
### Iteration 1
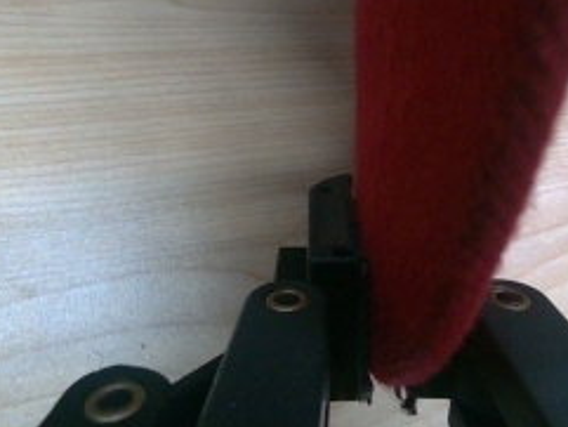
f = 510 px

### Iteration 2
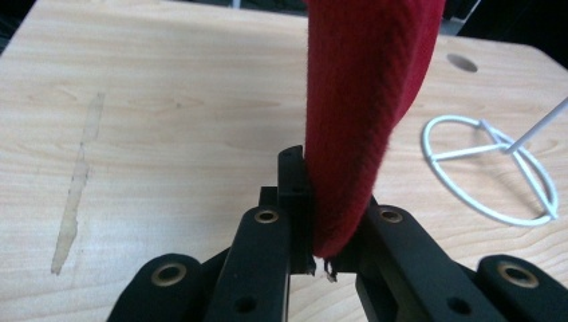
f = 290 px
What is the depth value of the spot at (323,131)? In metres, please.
About 0.070 metres.
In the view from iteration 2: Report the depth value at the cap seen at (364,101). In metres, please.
Estimated at 0.058 metres.
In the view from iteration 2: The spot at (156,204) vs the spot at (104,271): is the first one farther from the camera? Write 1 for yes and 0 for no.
1
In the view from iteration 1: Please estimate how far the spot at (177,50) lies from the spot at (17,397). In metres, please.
approx 0.107 metres
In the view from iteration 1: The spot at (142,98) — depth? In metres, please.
Around 0.154 metres.
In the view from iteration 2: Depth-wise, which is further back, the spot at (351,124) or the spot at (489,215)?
The spot at (489,215) is further away.
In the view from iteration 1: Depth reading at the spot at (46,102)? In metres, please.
0.150 metres, roughly.
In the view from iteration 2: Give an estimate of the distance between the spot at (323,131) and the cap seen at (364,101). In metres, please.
~0.015 metres
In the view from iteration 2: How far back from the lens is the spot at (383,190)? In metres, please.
It's about 0.241 metres away.
